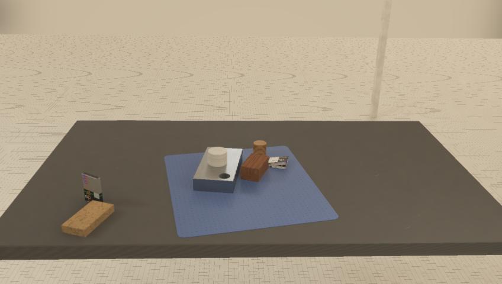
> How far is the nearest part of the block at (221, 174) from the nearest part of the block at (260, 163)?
0.3 inches.
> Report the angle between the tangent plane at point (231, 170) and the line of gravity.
90°.
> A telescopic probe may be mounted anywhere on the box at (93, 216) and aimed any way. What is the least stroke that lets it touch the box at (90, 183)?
0.2 inches.
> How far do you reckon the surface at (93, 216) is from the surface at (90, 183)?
3.0 inches.
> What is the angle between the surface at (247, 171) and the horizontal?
90°.
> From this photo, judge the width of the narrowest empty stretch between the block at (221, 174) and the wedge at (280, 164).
1.8 inches.
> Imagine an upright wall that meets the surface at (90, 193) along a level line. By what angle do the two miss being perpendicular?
90°.
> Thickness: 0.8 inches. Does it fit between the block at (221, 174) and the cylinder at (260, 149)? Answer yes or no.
Yes.
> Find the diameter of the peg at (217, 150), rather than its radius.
1.5 inches.
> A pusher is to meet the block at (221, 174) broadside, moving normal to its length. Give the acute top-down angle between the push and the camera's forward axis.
84°.
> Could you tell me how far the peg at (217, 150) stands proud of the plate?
1.1 inches.
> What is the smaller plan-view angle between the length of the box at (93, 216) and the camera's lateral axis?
72°.
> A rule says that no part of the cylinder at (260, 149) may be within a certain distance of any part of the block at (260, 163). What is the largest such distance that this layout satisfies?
1.7 inches.
